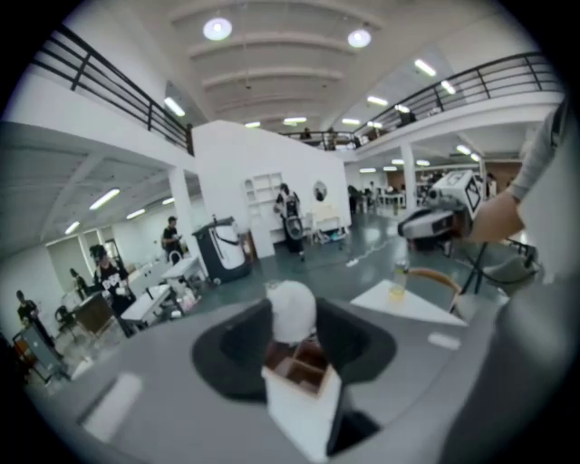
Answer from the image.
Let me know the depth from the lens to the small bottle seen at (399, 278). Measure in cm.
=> It's about 45.3 cm away.
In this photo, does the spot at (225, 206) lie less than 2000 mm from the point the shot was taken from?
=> no
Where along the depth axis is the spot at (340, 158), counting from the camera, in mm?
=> It's roughly 4899 mm from the lens.
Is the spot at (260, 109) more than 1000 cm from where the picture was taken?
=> no
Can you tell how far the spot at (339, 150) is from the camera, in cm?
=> 486.0 cm.
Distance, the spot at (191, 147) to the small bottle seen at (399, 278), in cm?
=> Roughly 435.4 cm.
